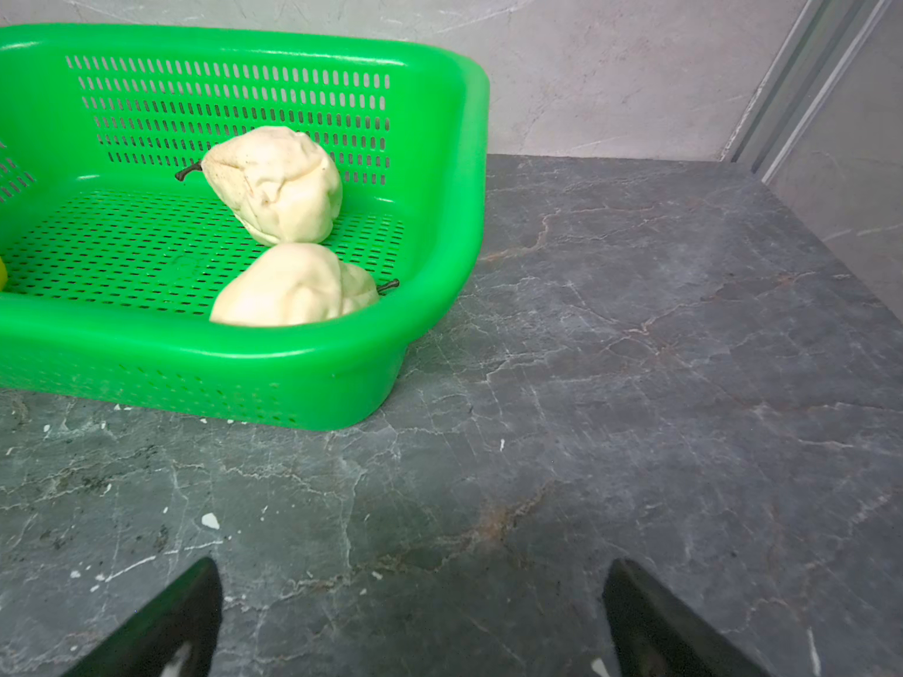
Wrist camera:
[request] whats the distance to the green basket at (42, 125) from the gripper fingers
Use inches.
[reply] About 16.7 in.
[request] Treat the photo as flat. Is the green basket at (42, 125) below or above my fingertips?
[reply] Above.
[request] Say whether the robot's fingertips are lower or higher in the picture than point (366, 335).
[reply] Lower.
